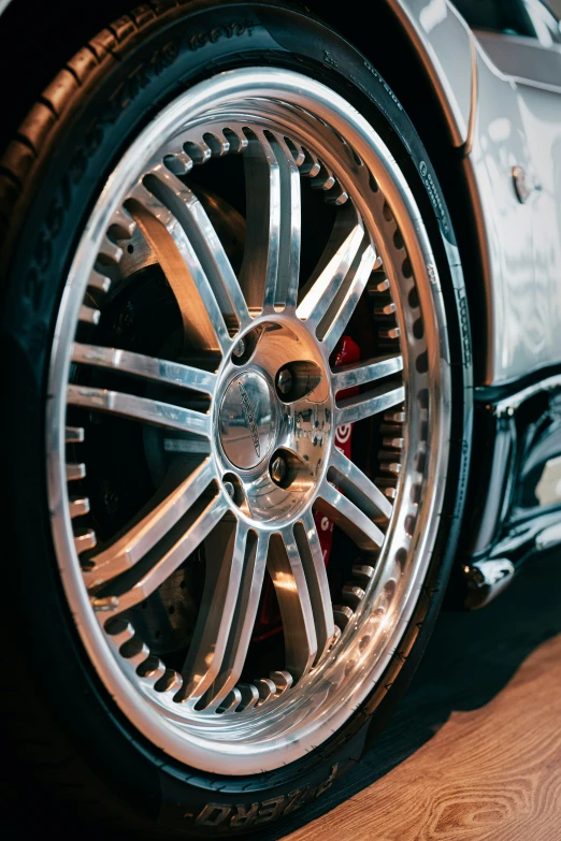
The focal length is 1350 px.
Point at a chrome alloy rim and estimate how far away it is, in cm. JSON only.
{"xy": [256, 422], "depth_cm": 95.2}
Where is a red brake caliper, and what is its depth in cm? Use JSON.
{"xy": [321, 521], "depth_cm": 109.8}
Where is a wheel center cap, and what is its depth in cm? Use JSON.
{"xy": [247, 420], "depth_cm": 94.2}
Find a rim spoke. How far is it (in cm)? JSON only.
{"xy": [272, 225], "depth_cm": 95.1}
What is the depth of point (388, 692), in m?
1.024
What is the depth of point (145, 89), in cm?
78.7
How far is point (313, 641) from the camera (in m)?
1.006
